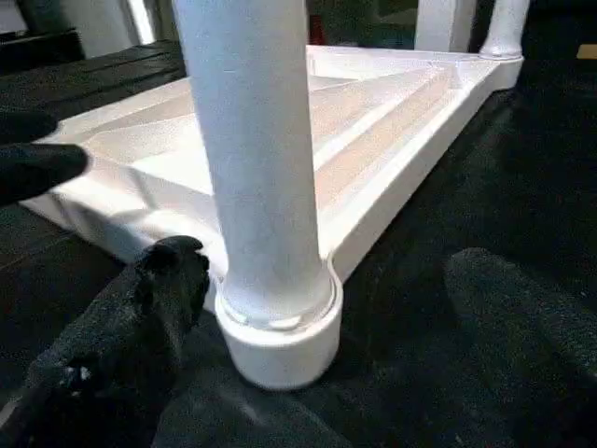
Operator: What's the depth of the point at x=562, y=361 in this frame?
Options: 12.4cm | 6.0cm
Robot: 6.0cm
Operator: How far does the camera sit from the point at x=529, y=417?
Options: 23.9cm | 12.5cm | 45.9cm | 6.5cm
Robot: 6.5cm
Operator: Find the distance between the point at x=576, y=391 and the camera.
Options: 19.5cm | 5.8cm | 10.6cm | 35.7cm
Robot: 5.8cm
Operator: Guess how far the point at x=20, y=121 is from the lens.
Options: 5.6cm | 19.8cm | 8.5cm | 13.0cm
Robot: 19.8cm
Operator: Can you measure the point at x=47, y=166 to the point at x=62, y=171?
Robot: 0.7cm.
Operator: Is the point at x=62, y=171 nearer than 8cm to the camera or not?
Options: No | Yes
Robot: No
